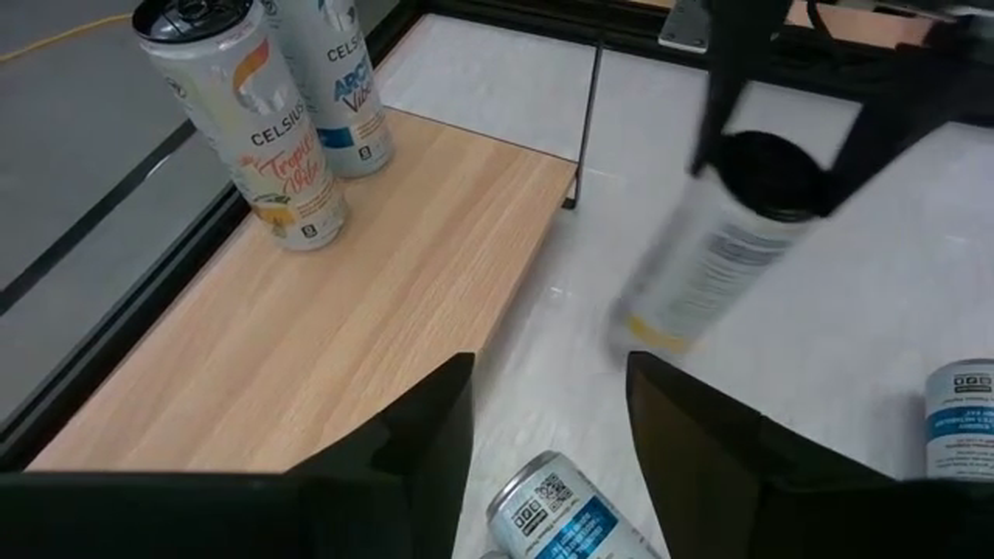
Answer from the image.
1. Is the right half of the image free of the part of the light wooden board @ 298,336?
yes
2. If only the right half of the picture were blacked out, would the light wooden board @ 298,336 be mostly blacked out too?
no
